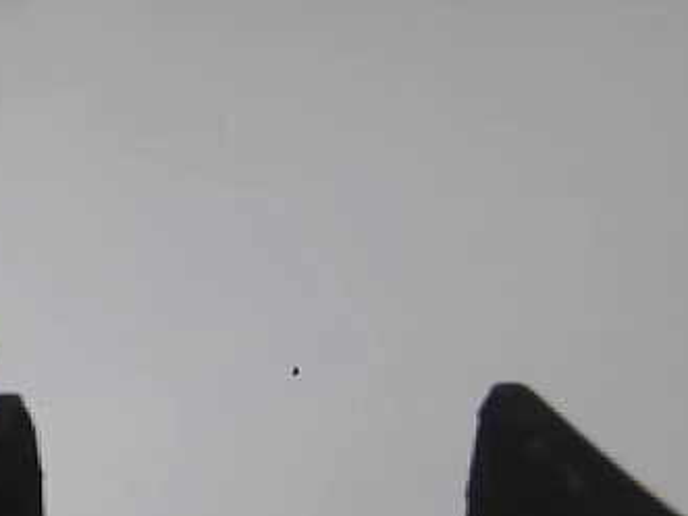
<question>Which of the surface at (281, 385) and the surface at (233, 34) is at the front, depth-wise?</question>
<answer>The surface at (281, 385)</answer>
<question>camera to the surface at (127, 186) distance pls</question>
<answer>39.1 centimeters</answer>
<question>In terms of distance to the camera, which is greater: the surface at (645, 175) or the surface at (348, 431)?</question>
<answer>The surface at (645, 175)</answer>
